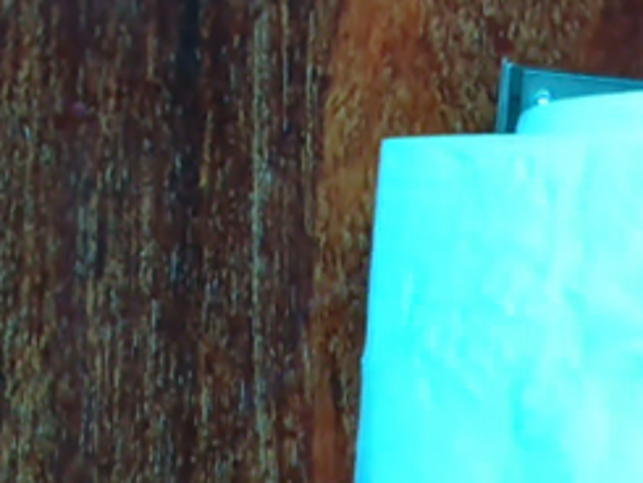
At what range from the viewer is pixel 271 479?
0.39 meters

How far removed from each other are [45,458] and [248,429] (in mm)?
63

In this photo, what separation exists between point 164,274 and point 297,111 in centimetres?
6.8

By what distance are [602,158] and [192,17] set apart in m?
0.17

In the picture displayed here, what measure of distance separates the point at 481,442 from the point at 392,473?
0.03 m

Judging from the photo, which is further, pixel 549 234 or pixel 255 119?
pixel 255 119

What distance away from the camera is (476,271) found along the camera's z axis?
0.29 metres

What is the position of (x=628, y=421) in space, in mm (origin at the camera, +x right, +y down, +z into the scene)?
(73, 43, 275)

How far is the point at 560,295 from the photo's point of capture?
284 millimetres

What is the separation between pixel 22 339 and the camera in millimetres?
389

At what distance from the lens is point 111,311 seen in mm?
389

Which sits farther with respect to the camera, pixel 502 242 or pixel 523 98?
pixel 523 98

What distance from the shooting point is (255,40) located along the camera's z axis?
15.53 inches

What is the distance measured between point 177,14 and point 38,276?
0.313 feet

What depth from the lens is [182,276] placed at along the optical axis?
39.0 centimetres

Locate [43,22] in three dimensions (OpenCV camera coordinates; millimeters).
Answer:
(-88, -70, 395)

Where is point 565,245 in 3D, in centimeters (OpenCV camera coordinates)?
(5.9, 0.1, 28.4)

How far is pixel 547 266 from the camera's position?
0.29 meters

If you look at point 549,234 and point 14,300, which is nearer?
point 549,234

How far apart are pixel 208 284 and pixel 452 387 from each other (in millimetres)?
118

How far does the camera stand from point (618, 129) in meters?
0.28
